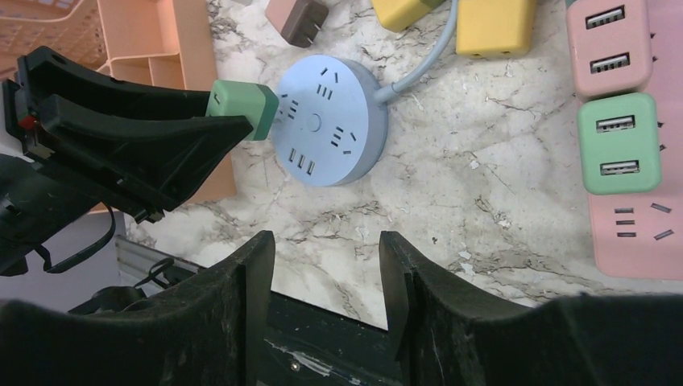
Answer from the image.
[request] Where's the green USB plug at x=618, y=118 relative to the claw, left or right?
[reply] That's right.
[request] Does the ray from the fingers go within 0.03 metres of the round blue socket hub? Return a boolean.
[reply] false
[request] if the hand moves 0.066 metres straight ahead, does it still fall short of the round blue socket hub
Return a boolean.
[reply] true
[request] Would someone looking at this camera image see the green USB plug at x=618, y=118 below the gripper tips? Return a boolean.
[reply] False.
